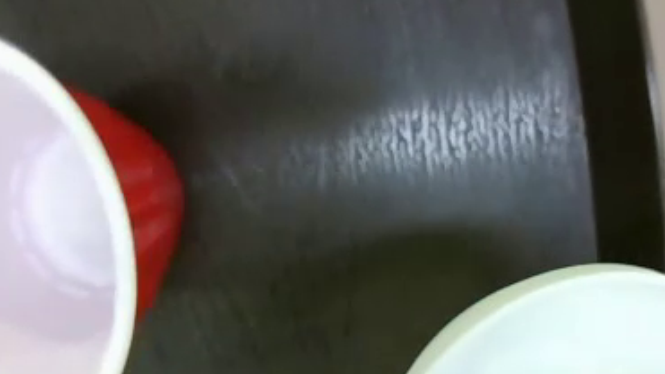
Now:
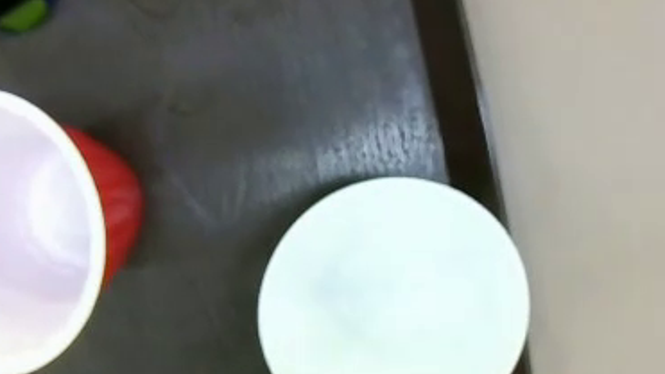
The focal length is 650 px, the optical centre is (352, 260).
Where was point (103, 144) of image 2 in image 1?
[131, 121]
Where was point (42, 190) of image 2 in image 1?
[47, 180]
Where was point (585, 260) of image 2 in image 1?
out of view
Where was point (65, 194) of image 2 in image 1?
[78, 186]
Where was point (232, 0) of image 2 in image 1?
out of view
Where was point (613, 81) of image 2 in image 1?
out of view
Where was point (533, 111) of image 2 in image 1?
out of view
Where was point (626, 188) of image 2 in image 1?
out of view
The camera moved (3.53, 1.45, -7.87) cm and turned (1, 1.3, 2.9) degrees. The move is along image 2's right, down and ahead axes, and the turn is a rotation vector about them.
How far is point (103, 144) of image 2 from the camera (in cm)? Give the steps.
In image 1: (131, 121)
Lens distortion: too large to triangulate
Depth by eye: about 29.1 cm
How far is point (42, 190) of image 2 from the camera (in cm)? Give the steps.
In image 1: (47, 180)
Lens distortion: too large to triangulate
Depth by eye: about 29.1 cm
